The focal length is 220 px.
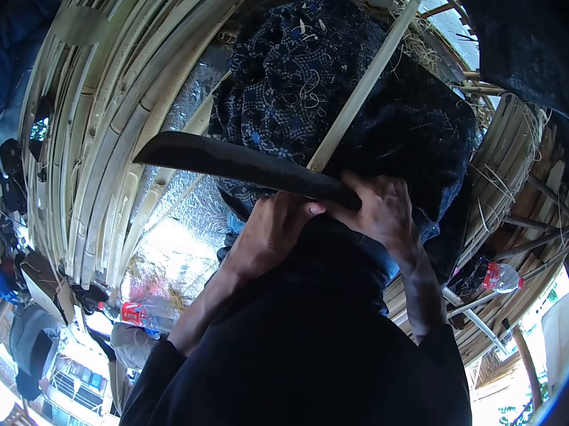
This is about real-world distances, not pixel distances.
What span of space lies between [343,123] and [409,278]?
250 millimetres

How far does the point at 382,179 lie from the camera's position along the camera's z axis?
0.269 meters

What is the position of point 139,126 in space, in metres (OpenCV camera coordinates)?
(-0.260, -0.161, 0.309)

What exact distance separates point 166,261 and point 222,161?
42.9 centimetres

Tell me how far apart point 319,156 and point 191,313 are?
0.966ft

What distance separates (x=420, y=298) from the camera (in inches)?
11.56

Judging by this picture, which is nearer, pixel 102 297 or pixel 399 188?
pixel 399 188

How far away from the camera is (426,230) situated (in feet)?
1.153

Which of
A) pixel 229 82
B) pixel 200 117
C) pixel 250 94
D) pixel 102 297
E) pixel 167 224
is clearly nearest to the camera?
pixel 250 94

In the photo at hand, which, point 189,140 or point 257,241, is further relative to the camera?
point 257,241

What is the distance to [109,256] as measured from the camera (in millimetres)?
446

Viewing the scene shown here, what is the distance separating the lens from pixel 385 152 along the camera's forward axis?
0.310 m

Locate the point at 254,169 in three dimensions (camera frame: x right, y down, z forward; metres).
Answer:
(-0.034, -0.050, 0.247)

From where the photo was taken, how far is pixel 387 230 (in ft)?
0.904

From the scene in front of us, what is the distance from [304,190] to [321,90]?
13.4cm

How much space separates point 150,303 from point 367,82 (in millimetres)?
839

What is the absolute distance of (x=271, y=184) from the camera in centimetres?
26.0

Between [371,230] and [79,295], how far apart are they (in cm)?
104.9

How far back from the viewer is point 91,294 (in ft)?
1.754

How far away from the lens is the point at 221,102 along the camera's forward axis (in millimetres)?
296

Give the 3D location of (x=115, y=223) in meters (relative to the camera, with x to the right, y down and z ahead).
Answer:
(-0.401, 0.021, 0.405)

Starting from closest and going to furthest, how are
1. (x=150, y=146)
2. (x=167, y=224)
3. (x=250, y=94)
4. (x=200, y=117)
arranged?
(x=150, y=146)
(x=250, y=94)
(x=200, y=117)
(x=167, y=224)
